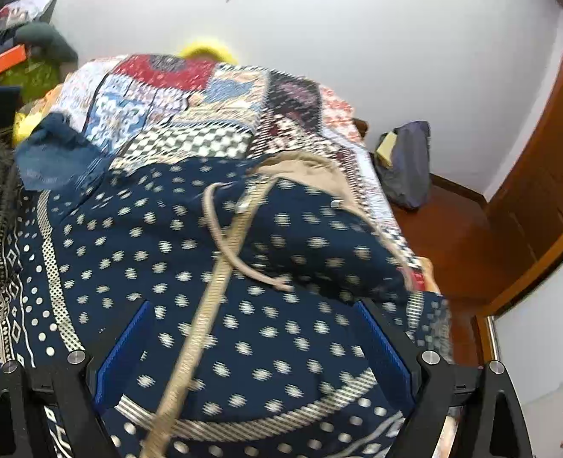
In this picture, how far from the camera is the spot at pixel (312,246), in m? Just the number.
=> 0.217
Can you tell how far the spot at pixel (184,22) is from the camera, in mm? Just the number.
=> 932
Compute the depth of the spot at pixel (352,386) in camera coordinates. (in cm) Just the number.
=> 19.6
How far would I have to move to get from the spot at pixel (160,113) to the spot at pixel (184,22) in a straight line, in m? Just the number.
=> 0.924
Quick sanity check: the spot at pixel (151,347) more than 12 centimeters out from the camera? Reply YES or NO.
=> YES
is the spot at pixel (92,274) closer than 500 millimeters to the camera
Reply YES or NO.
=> YES
